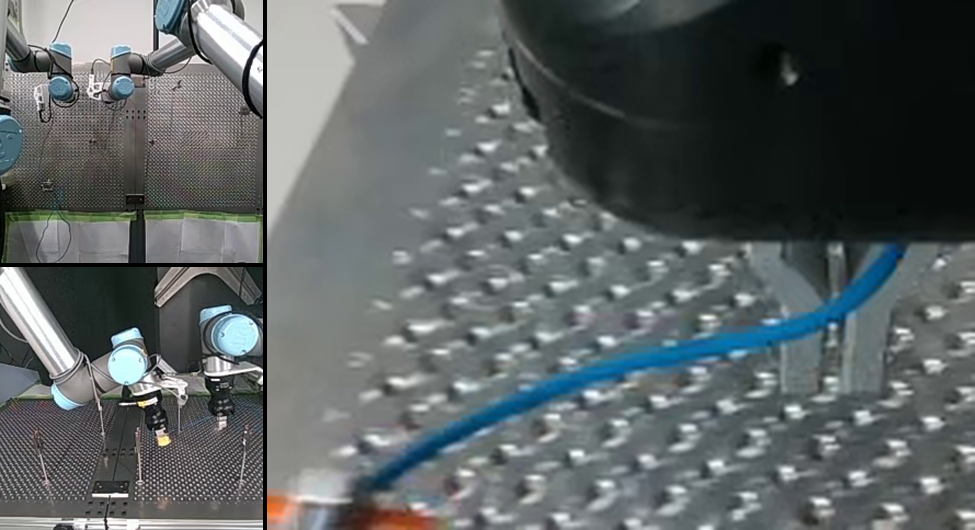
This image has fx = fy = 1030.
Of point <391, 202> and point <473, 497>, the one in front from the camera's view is point <473, 497>.
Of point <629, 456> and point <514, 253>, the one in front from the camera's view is point <629, 456>.
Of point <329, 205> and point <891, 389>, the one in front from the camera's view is point <891, 389>.
